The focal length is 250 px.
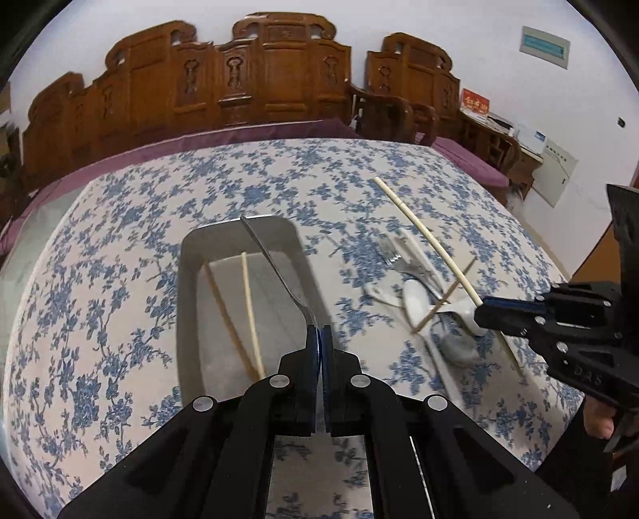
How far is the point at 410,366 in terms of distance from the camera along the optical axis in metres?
0.218

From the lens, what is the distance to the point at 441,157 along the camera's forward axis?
2.138 feet

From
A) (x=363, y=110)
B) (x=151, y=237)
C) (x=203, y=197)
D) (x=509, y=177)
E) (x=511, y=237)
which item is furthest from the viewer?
(x=509, y=177)

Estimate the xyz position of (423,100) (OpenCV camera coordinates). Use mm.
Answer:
(640, -1049, 1138)

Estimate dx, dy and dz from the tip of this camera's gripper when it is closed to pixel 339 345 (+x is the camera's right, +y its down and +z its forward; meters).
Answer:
(0.020, 0.036, 0.098)

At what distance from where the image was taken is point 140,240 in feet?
0.962

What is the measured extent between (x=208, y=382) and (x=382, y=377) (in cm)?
15.9

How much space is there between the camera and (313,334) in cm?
11.5

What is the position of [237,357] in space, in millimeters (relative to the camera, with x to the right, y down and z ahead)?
(-75, 79, 207)

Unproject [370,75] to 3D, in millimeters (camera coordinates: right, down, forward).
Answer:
(284, -1081, 1009)

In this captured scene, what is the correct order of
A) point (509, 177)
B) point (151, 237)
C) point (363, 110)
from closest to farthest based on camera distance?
point (151, 237) → point (363, 110) → point (509, 177)

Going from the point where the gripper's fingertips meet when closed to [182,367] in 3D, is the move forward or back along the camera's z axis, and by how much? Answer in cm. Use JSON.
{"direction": "forward", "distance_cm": 2.1}

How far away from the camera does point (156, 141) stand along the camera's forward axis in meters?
0.900

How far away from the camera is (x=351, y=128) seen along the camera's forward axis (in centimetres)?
103.9

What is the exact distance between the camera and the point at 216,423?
62mm

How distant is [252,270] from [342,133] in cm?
94.6

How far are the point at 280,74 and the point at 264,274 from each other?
1167mm

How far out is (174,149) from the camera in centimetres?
80.0

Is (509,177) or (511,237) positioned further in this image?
(509,177)

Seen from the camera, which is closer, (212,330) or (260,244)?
(212,330)

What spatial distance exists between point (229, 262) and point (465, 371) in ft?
0.972

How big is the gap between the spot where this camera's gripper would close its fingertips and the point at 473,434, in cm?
9.4

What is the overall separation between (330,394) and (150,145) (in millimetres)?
1299

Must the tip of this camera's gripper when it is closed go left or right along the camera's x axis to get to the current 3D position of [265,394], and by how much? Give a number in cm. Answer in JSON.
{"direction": "left", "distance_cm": 1.7}

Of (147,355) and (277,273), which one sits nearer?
(147,355)

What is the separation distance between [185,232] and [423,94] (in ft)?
5.055

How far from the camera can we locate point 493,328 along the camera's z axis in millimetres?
134
